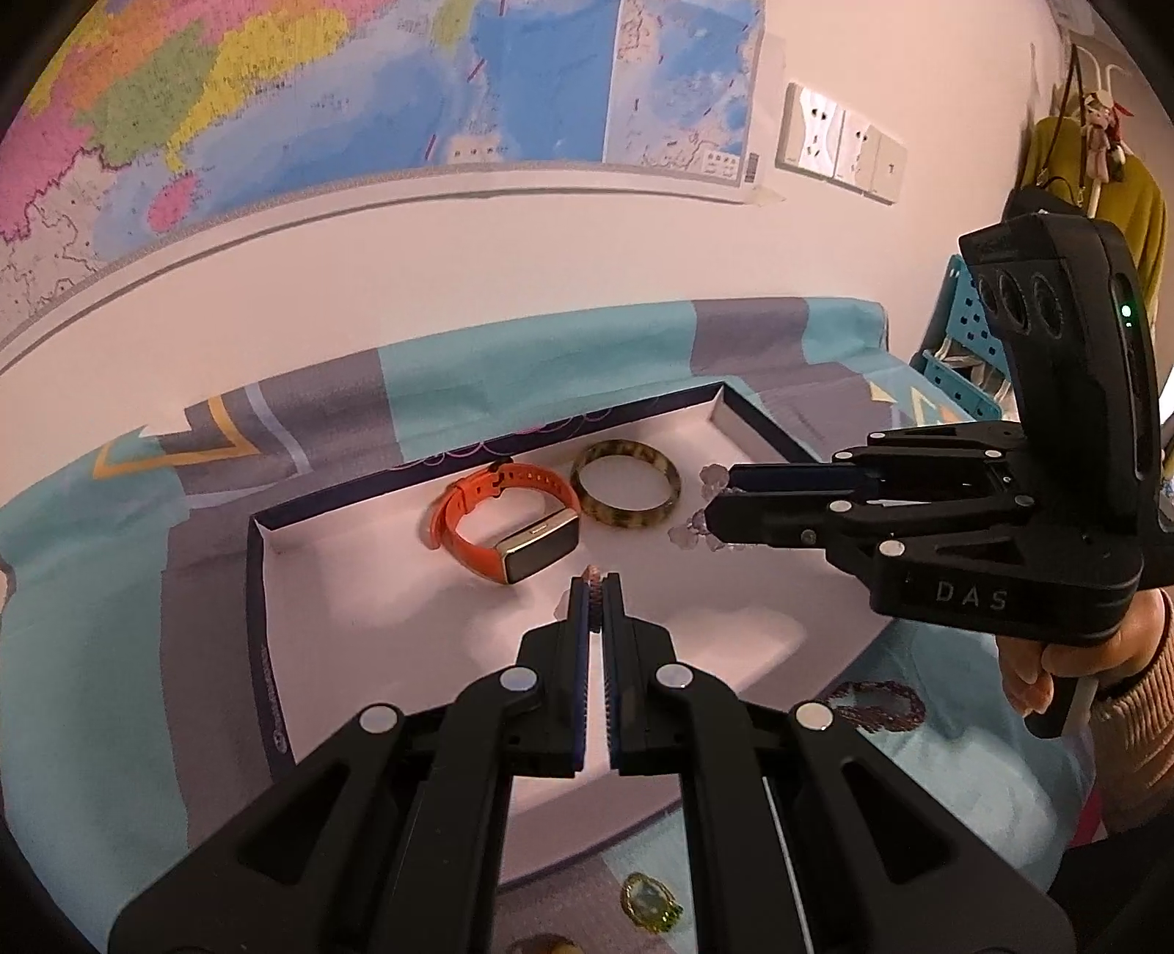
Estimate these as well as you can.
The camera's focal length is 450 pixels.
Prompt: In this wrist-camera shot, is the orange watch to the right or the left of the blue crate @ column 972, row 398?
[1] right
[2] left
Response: 2

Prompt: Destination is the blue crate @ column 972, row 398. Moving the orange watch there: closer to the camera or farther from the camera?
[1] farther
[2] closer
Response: 1

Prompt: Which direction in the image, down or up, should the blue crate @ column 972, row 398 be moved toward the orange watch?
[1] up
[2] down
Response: 2

